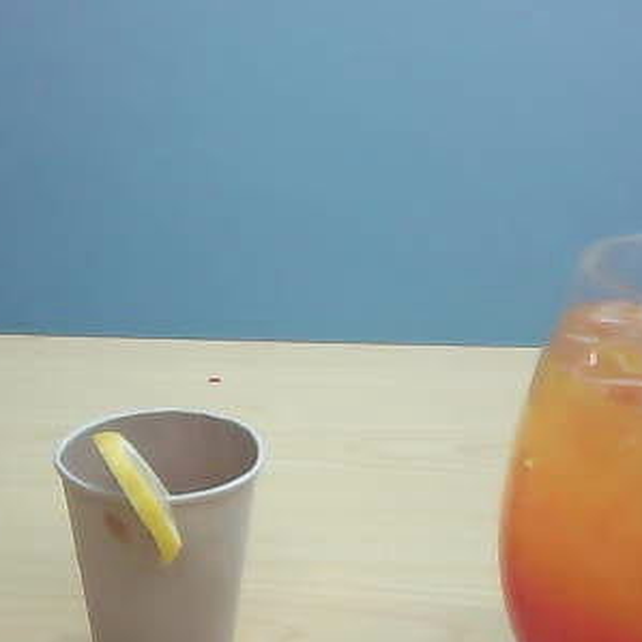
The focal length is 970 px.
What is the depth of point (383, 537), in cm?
48.1
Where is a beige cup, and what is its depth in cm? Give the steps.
Position in the image: (162, 621)
Edge pixels: (76, 542), (242, 568)
Span in pixels = √((242 - 76)² + (568 - 542)²) = 168 px
Actual span ≈ 5.9 cm
Depth = focal length · actual span / span in pixels = 970 · 5.9 / 168 = 34.1 cm
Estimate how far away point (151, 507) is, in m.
0.292
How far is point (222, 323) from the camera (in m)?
0.745
